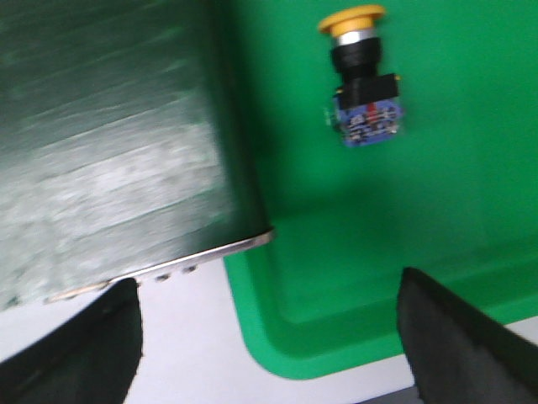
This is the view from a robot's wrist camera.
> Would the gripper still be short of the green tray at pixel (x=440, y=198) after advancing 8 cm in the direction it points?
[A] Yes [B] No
[A] Yes
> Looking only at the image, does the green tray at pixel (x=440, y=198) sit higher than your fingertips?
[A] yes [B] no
[A] yes
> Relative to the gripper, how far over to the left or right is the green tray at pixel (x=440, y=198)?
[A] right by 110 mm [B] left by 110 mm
[A] right by 110 mm
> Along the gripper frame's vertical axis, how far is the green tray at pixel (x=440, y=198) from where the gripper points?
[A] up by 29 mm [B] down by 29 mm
[B] down by 29 mm
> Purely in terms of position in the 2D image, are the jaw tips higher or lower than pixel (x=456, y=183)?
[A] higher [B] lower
[B] lower
